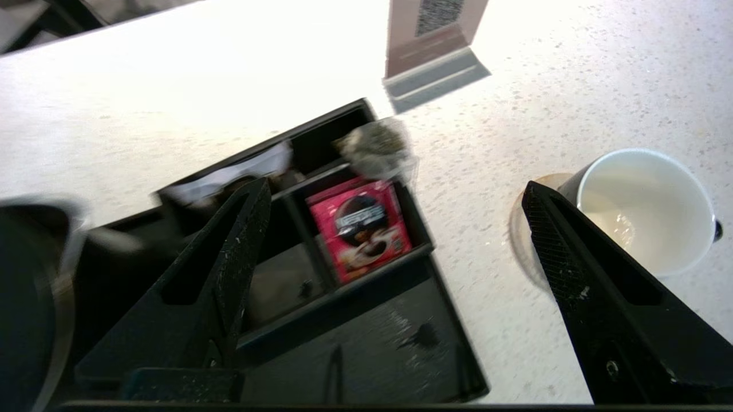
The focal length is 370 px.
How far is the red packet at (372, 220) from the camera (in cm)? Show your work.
Real span ~ 6.3 cm
Edges: (324, 241), (399, 210)
Apparent span = sqrt((399 - 324)**2 + (241 - 210)**2) = 81 px
Depth = focal length * real span / apparent span = 370 * 6.3 / 81 = 28.8 cm
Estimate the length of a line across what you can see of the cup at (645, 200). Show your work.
Real span ~ 9.0 cm
Edges: (598, 158), (705, 253)
Apparent span = sqrt((705 - 598)**2 + (253 - 158)**2) = 143 px
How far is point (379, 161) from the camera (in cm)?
24.5
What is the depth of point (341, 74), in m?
0.372
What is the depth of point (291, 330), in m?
0.313
